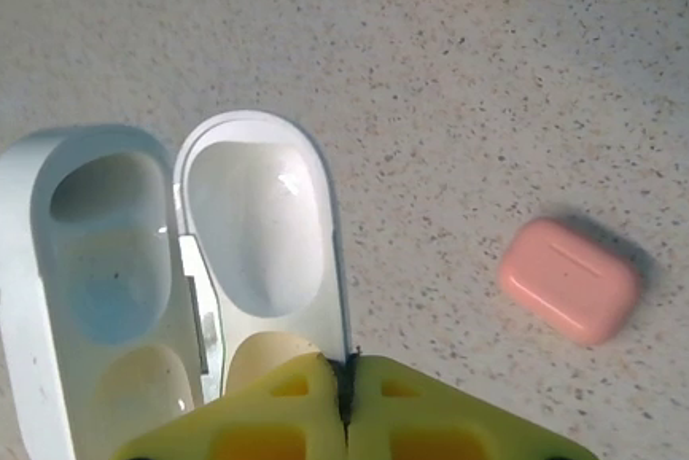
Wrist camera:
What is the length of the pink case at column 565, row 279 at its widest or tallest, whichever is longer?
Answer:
approx. 0.058 meters
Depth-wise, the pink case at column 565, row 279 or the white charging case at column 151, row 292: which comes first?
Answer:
the white charging case
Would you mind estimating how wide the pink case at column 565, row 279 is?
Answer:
approx. 0.041 meters
